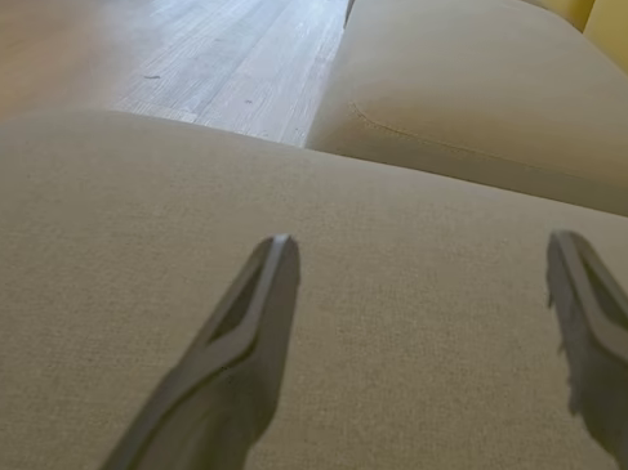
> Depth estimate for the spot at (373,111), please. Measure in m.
0.718
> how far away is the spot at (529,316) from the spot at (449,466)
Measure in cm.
12.2
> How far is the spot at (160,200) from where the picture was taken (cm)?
40.2
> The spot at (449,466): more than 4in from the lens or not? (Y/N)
Y
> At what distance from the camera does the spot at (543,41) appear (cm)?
113.3
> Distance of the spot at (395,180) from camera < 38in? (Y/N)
Y
